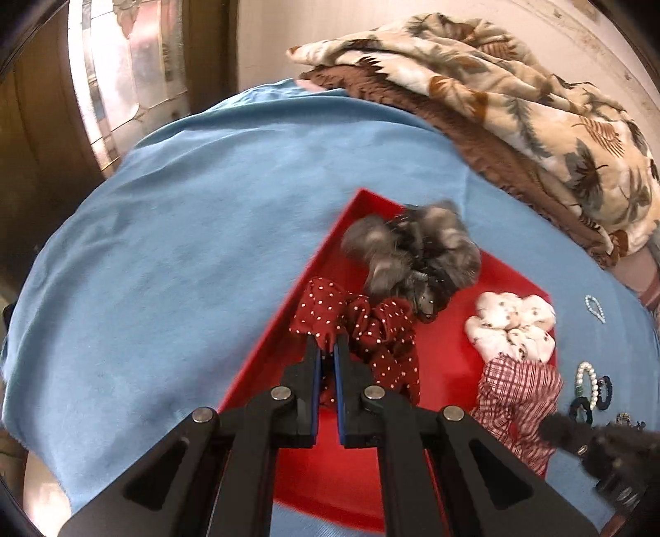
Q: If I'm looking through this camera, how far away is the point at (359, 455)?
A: approx. 132 millimeters
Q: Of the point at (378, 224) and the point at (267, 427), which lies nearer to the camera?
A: the point at (267, 427)
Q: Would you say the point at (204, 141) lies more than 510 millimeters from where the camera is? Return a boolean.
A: false
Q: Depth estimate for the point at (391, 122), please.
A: approx. 380 millimeters
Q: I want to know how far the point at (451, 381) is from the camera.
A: approx. 164 millimeters
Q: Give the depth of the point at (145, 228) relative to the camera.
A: approx. 206 millimeters
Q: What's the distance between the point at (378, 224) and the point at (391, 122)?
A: approx. 318 millimeters
